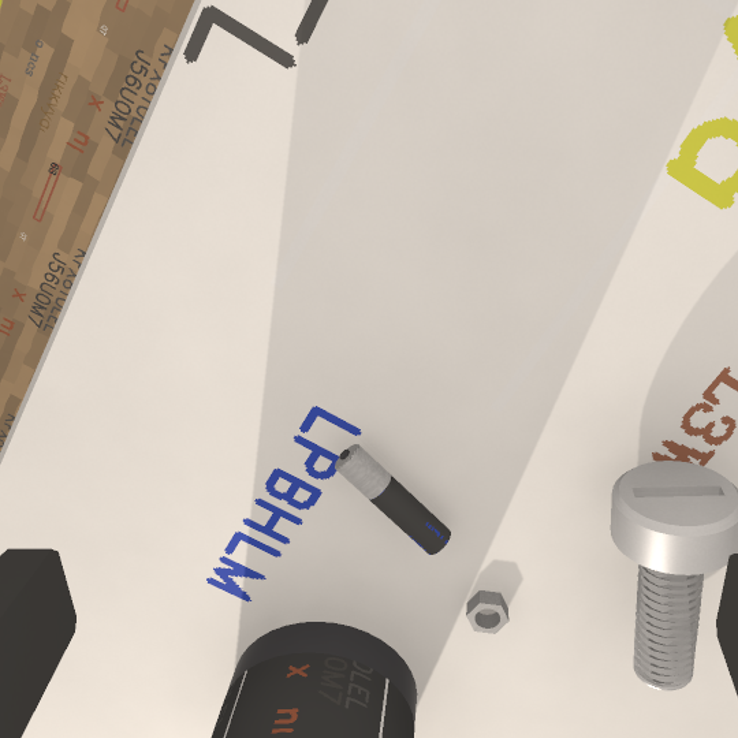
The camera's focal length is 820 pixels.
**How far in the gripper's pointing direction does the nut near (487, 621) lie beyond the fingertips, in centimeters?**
11.2 centimeters.

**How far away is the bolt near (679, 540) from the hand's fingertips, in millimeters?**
119 millimeters.

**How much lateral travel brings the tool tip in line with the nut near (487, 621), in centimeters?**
Right 2.2 centimeters.

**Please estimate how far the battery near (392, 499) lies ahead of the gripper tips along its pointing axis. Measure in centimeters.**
10.8 centimeters.

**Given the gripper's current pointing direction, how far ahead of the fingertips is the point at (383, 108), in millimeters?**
121 millimeters.

